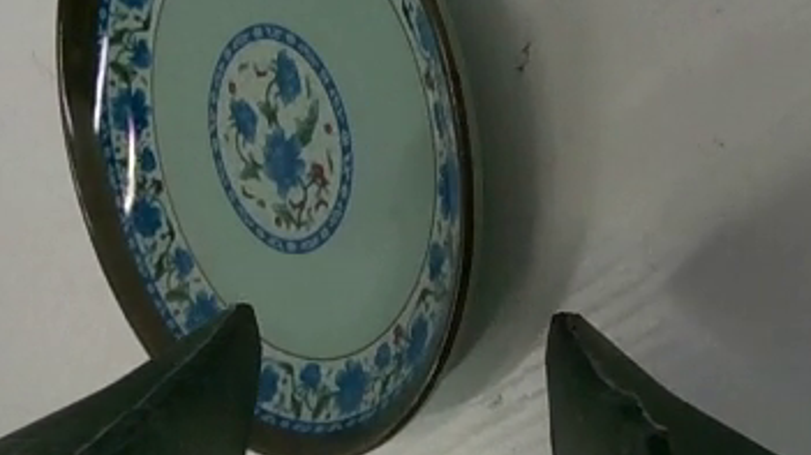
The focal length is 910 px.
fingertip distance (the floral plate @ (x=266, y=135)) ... 0.083 m.
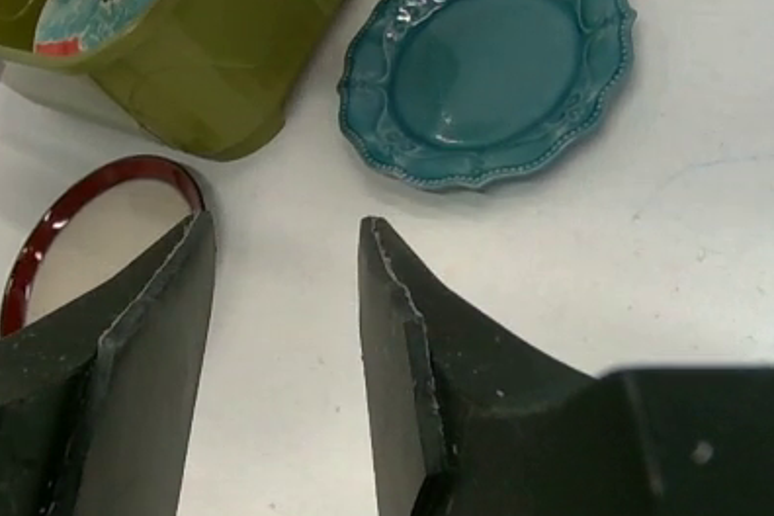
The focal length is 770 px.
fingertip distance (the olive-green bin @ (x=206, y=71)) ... 0.379 m.
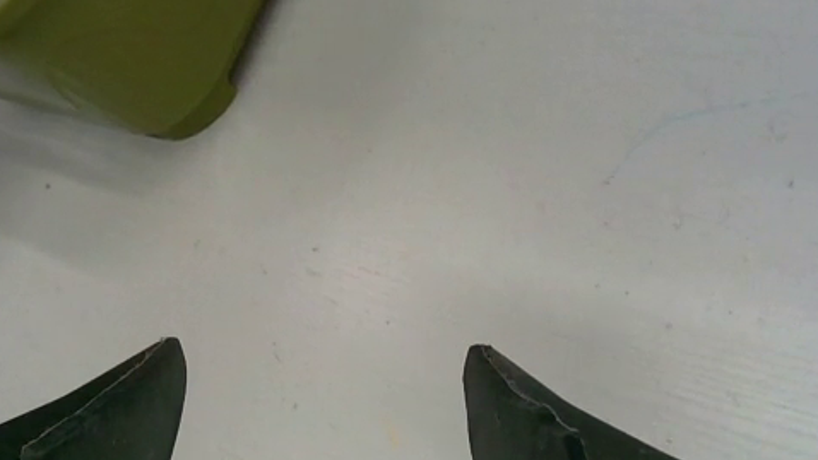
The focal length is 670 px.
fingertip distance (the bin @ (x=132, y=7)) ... 0.319 m.
